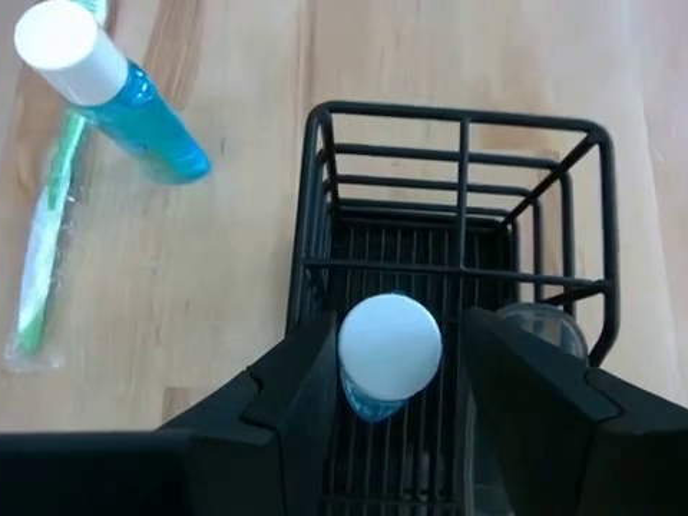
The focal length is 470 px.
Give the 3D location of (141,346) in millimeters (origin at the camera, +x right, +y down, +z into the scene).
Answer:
(-85, 37, 200)

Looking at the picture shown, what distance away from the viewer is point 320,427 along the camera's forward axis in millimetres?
85

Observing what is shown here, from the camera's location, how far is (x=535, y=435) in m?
0.07

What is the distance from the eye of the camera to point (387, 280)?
0.20 m

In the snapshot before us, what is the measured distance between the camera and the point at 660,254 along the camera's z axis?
7.96 inches

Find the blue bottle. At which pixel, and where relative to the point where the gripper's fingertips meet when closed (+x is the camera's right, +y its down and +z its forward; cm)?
[390,353], offset (-0.7, 0.1, -1.7)

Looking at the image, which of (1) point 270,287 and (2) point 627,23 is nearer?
(1) point 270,287

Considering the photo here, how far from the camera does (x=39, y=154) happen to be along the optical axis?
22.0cm

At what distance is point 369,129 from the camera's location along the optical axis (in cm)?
21.8

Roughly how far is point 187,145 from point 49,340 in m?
0.10

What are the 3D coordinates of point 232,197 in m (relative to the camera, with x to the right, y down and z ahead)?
(-0.050, -0.028, 0.214)

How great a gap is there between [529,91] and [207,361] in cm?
19.3

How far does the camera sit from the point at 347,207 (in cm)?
19.9

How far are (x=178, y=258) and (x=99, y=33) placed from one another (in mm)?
97

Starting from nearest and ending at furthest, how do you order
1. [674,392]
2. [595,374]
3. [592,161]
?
[595,374], [674,392], [592,161]

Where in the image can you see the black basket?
[456,215]

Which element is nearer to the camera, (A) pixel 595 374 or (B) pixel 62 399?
(A) pixel 595 374

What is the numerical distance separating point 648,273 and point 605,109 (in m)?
0.08

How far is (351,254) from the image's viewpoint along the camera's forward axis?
0.660ft
